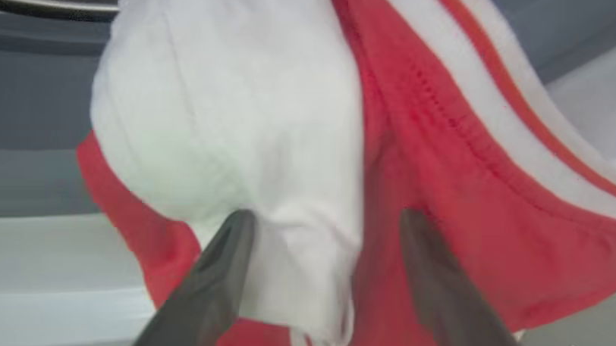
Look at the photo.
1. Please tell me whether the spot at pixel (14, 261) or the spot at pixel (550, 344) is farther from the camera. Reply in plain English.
When the spot at pixel (14, 261) and the spot at pixel (550, 344) are compared by camera distance, the farther is the spot at pixel (550, 344).
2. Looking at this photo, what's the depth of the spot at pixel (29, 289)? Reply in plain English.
Looking through the camera, the spot at pixel (29, 289) is about 15.6 centimetres away.
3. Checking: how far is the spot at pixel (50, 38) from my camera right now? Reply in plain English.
The distance between the lens and the spot at pixel (50, 38) is 14.4 centimetres.
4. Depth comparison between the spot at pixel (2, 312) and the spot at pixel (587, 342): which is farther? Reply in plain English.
Given the spot at pixel (2, 312) and the spot at pixel (587, 342), the farther one from the lens is the spot at pixel (587, 342).
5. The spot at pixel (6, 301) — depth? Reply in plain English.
The picture puts the spot at pixel (6, 301) at a depth of 15.5 centimetres.
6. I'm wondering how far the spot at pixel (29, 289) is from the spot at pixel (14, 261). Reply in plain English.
Between the spot at pixel (14, 261) and the spot at pixel (29, 289), the distance is 1.4 centimetres.
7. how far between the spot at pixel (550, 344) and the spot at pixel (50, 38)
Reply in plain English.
Measured in 3D, the distance from the spot at pixel (550, 344) to the spot at pixel (50, 38) is 45.1 centimetres.
